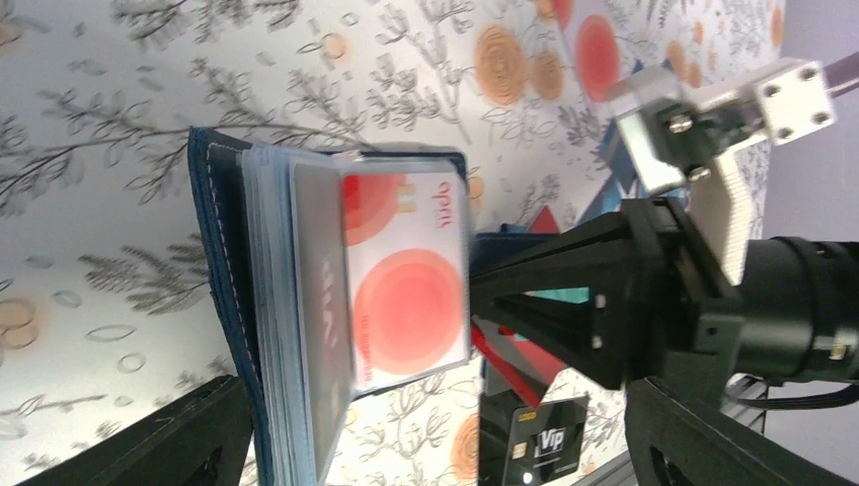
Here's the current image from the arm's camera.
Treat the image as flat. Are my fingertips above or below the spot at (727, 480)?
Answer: above
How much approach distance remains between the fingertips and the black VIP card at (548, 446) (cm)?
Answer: around 12.9 centimetres
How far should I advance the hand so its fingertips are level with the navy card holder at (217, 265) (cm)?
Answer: around 1.1 centimetres
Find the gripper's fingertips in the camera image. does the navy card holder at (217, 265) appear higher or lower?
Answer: higher
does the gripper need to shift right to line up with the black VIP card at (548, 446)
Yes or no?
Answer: yes
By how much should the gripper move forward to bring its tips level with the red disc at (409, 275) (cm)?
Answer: around 8.8 centimetres
